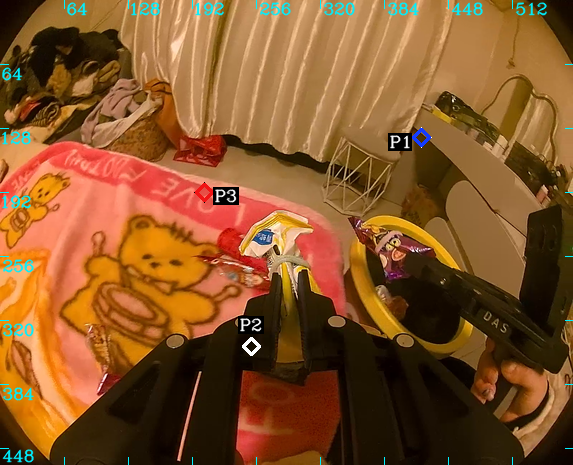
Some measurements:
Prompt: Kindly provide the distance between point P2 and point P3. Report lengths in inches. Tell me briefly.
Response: Somewhere around 12.4 inches.

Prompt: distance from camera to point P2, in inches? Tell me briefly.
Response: 2.8 inches, roughly.

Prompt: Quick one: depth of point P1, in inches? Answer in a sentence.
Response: The depth is 45.0 inches.

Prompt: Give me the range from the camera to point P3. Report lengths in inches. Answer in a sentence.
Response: Point P3 sits about 13.6 inches away.

